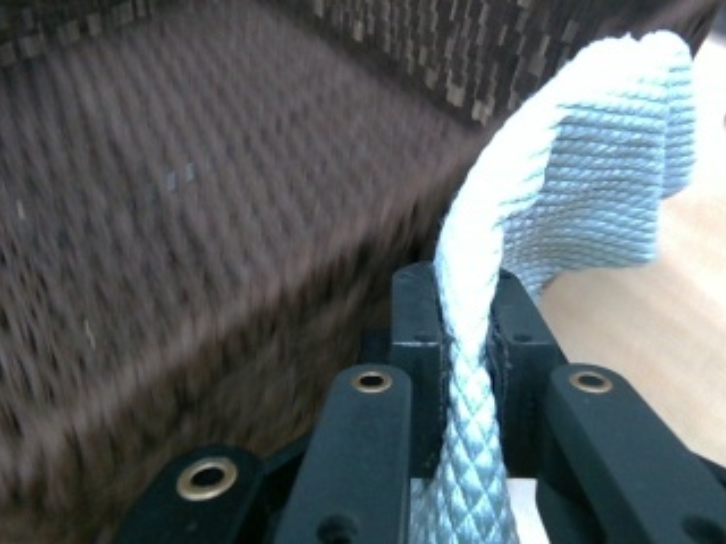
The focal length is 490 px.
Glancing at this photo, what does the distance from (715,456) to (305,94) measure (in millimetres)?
283

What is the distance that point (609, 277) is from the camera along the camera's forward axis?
0.775 feet

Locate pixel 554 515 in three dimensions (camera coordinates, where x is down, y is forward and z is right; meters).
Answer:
(0.035, 0.069, 0.028)

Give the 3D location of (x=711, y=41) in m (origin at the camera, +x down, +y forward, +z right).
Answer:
(-0.185, 0.368, 0.279)

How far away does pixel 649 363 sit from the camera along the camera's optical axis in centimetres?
20.7

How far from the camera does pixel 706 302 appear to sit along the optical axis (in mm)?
223

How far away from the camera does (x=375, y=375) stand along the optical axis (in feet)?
0.24

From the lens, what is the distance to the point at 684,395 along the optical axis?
0.20 m

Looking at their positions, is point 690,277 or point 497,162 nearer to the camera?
point 497,162

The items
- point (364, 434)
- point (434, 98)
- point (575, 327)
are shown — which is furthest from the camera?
point (434, 98)

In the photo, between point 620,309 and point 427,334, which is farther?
point 620,309

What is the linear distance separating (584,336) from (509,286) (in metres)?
0.15

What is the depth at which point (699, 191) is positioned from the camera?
0.881 ft

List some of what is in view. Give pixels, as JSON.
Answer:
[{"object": "pale woven cloth", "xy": [561, 193]}]

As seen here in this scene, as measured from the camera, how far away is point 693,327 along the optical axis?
21.6 cm

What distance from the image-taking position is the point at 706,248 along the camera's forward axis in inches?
9.58

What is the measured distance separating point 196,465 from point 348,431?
0.061 ft

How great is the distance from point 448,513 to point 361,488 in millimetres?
31
